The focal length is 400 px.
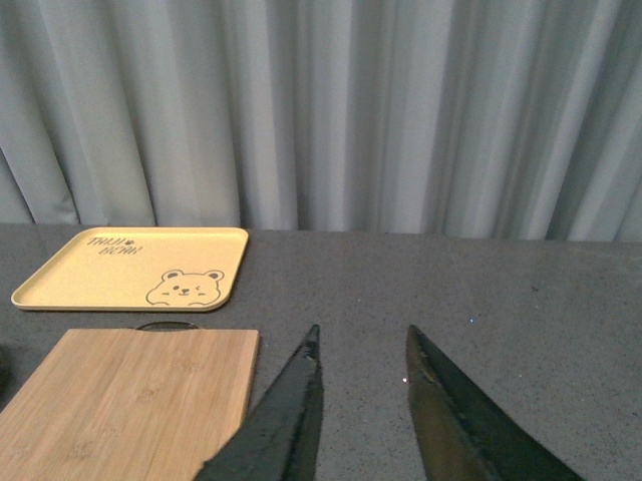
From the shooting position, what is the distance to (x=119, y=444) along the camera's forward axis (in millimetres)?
361

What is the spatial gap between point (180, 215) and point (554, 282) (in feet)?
2.15

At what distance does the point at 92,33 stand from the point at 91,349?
461 mm

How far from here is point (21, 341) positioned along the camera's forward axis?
50.4 centimetres

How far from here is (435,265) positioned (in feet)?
2.15

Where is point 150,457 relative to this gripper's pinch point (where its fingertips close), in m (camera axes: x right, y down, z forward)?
(-0.158, 0.164, 0.248)

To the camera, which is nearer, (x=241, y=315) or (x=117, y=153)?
(x=241, y=315)

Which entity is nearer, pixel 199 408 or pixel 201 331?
pixel 199 408

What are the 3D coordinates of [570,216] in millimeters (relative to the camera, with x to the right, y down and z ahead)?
(464, -53, 739)

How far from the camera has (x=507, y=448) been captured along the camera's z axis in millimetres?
62

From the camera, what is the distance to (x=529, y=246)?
70.7 cm

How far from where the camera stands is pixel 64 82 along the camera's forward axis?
0.61 m

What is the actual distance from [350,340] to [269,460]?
0.45 m

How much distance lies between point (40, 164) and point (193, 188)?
27.5 centimetres

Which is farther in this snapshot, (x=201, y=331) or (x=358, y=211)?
(x=358, y=211)

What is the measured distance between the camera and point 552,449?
1.222 ft

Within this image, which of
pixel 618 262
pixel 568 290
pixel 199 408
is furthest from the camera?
pixel 618 262

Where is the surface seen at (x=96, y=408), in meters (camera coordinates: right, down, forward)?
(-0.224, 0.163, 0.395)

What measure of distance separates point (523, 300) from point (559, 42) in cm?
40.0

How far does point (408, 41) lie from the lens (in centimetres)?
61.5

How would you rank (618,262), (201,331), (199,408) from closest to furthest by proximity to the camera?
(199,408), (201,331), (618,262)

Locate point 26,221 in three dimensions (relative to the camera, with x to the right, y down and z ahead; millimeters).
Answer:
(-587, -47, 788)

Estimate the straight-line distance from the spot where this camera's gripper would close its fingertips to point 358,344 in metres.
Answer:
0.41

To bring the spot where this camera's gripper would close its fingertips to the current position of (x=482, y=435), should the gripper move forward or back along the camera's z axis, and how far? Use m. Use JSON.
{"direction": "back", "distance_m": 0.036}

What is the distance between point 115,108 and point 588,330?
0.78 m

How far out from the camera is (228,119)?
2.259 ft

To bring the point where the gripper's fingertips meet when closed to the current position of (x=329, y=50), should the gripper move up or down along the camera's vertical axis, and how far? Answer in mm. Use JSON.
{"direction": "up", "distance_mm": 331}
